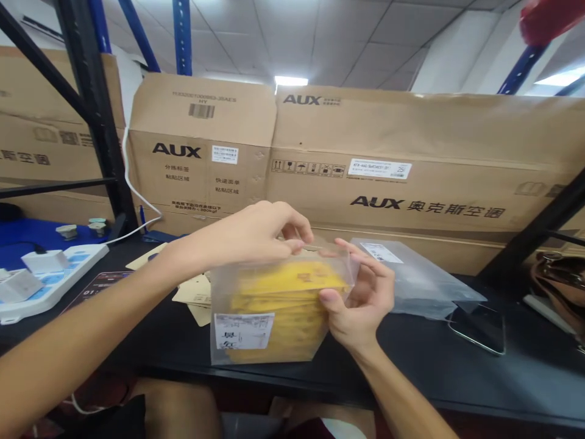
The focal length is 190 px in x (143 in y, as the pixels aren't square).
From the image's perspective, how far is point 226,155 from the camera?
465 mm

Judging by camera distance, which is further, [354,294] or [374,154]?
[374,154]

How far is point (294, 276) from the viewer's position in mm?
214

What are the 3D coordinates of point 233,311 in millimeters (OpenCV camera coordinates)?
(-61, 124, 188)

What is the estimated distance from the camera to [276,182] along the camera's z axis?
0.506 m

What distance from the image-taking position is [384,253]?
49.1 cm

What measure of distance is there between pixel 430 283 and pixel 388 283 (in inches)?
12.16

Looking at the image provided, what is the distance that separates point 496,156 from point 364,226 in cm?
35.4

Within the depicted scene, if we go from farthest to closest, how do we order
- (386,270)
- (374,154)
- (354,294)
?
(374,154)
(354,294)
(386,270)

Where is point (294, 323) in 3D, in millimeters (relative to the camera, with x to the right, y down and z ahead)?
(1, 169, 237)

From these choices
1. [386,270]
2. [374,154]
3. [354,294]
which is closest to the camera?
[386,270]

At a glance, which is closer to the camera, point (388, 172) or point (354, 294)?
point (354, 294)

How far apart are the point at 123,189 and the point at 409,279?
0.804 metres

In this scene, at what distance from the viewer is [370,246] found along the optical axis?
517mm

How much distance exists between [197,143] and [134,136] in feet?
0.525

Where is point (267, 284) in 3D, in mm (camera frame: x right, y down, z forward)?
(-26, 89, 198)

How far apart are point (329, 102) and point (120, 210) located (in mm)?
680

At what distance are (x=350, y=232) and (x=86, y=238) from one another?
2.553ft

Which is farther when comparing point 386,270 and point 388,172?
point 388,172

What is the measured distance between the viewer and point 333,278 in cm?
22.2

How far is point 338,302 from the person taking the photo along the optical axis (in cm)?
19.5

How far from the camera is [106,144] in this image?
0.423 metres

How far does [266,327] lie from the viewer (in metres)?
0.209
